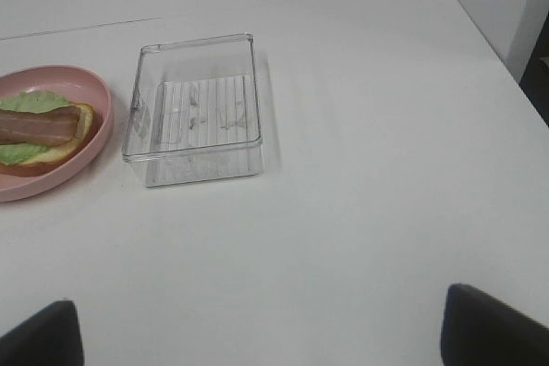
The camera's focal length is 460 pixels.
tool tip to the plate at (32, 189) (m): 0.399
